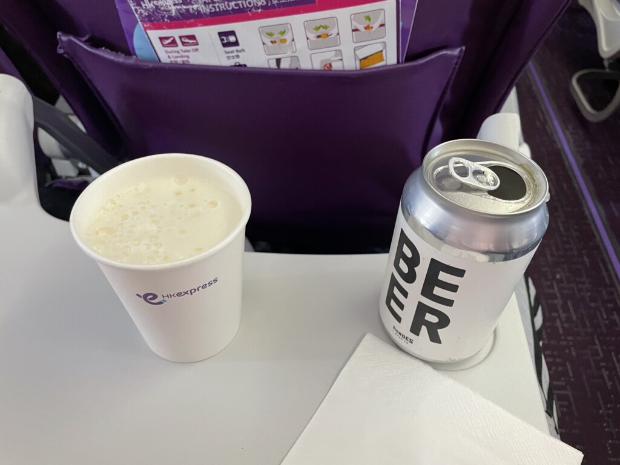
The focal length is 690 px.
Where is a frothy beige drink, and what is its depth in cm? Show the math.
Pixel: (163, 221)
Edge pixels: (85, 235), (238, 206)
Size in the image = √((238 - 85)² + (235 - 206)²) = 156 px
Real size ≈ 7.5 cm
Distance = focal length × real size / size in the image = 690 × 7.5 / 156 = 33.2 cm
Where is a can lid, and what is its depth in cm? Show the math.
Pixel: (486, 177)
Edge pixels: (424, 162), (548, 192)
Size in the image = √((548 - 424)² + (192 - 162)²) = 128 px
Real size ≈ 5.7 cm
Distance = focal length × real size / size in the image = 690 × 5.7 / 128 = 30.7 cm
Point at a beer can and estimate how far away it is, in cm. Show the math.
Pixel: (461, 247)
Edge pixels: (418, 357), (500, 145)
Size in the image = √((500 - 418)² + (357 - 145)²) = 227 px
Real size ≈ 10.2 cm
Distance = focal length × real size / size in the image = 690 × 10.2 / 227 = 31.0 cm
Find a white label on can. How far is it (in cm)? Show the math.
Pixel: (443, 298)
Edge pixels: (384, 285), (502, 309)
Size in the image = √((502 - 384)² + (309 - 285)²) = 120 px
Real size ≈ 5.8 cm
Distance = focal length × real size / size in the image = 690 × 5.8 / 120 = 33.4 cm
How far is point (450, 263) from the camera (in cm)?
30.4
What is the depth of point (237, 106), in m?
0.386
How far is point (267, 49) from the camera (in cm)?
35.6
